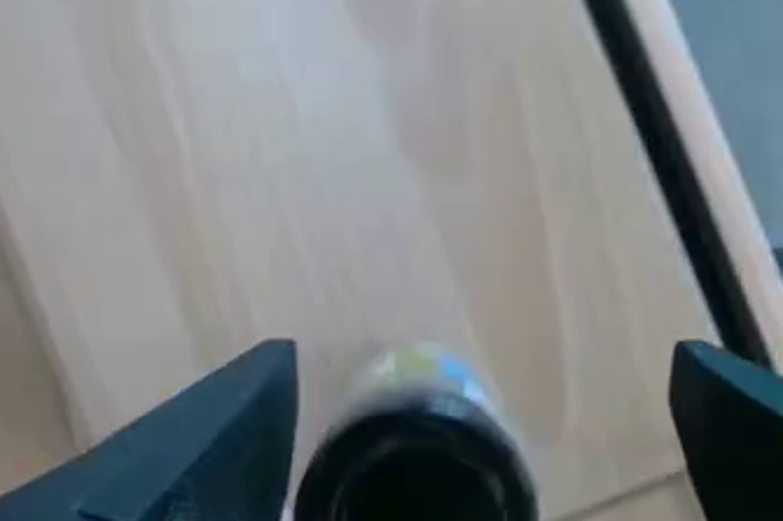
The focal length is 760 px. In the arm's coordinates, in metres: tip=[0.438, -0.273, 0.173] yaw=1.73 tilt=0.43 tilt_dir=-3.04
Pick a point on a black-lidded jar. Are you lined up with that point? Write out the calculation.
Black-lidded jar: pixel (417, 505)
Going straight down, the gripper lands at: (442, 329)
Gap right in the picture: about -0.010 m
Gap up in the picture: about -0.028 m
Picture right, in the arm's axes = (cos(yaw), sin(yaw)) = (cos(1.73), sin(1.73)) = (-0.159, 0.987)
Picture up, in the arm's axes = (-sin(yaw), cos(yaw)) = (-0.987, -0.159)
Move = gap right * picture right + gap up * picture up = -0.010 * (-0.159, 0.987) + (-0.028) * (-0.987, -0.159) = (0.029, -0.005) m
New position = tip + move = (0.438, -0.273) + (0.029, -0.005) = (0.467, -0.278) m
Distance to move = sqrt(0.029^2 + (-0.005)^2) = 0.029 m
Lined up (within 0.02 m)? 0.029 >= 0.02, so no
